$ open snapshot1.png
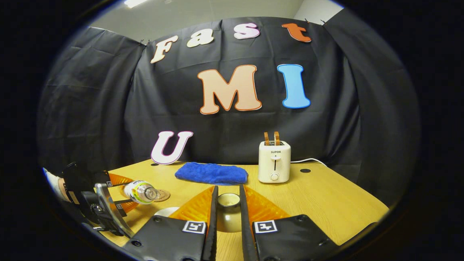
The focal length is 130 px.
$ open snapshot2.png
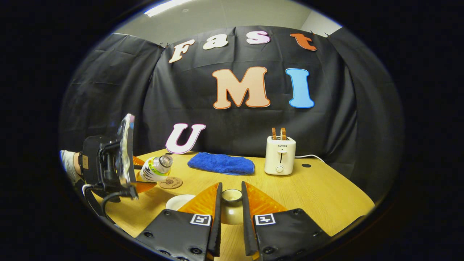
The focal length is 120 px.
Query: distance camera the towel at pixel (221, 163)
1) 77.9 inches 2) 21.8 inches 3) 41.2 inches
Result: 2
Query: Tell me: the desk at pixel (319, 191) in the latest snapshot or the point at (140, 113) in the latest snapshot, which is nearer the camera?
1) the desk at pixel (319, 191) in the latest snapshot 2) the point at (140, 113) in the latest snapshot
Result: 1
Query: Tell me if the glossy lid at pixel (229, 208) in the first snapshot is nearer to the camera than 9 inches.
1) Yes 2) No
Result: 1
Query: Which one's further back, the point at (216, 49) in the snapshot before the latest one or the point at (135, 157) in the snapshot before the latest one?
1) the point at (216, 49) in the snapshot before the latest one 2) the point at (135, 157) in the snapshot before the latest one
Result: 2
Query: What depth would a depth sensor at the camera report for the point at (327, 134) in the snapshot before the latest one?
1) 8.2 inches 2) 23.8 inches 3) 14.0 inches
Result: 2
